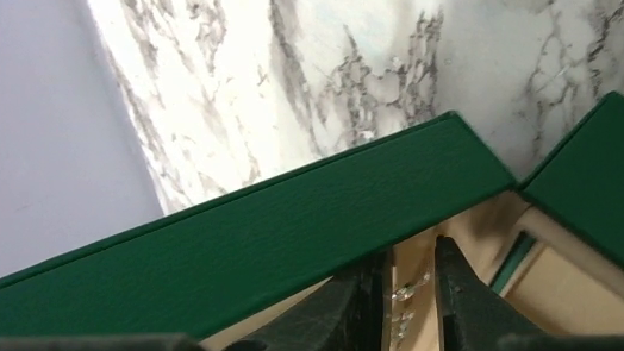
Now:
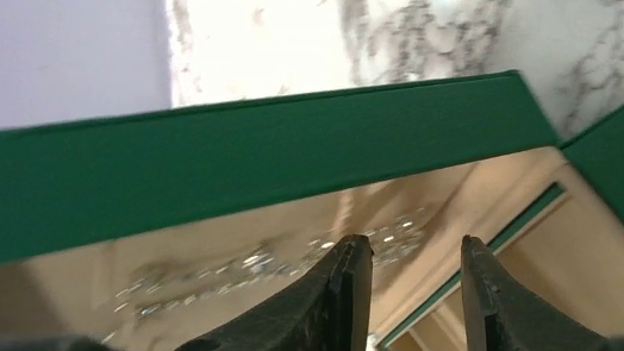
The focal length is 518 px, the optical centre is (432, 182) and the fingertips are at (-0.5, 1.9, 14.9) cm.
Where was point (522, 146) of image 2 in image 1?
[481, 197]
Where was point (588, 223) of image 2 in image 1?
[576, 266]
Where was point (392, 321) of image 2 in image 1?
out of view
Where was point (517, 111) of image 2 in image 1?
[468, 156]
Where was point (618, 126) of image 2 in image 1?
[584, 144]
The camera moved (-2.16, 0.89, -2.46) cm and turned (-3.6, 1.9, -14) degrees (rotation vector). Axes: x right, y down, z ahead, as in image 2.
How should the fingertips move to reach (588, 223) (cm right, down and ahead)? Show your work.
In image 1: (576, 266)
Lens distortion: small
Corrected for the turn = (576, 266) rotated by (3.6, -1.9, 14) degrees = (536, 262)
Parallax in x = 536 - 588 = -52 px
Pixels from centre = 536 - 432 = 104 px
Depth = (focal length * move right - pixels from centre * move ahead) / parallax = (518 * (-2.16) - 104 * (-2.46)) / (-52) = (-1118.88 - (-255.84)) / (-52) = -863.04 / (-52) = 16.6 cm
Right of the camera = (x - centre x) * depth / focal length = (588 - 432) * 16.6 / 518 = 5.0 cm
Down from the camera = (y - centre y) * depth / focal length = (223 - 182) * 16.6 / 518 = 1.3 cm
From the fingertips = (right, down, depth) - fingertips = (5.0, 1.3, 16.6) - (-0.5, 1.9, 14.9) = (5.5, -0.6, 1.7) cm
Would closing now pinch that exact spot? no
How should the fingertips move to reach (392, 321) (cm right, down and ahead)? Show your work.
In image 1: out of view, so can't triangulate
Estimated depth: about 30.6 cm
Right of the camera = (x - centre x) * depth / focal length = (392 - 432) * 30.6 / 518 = -2.4 cm
Down from the camera = (y - centre y) * depth / focal length = (321 - 182) * 30.6 / 518 = 8.2 cm
From the fingertips = (right, down, depth) - fingertips = (-2.4, 8.2, 30.6) - (-0.5, 1.9, 14.9) = (-1.9, 6.3, 15.7) cm
Would closing now pinch that exact spot? no
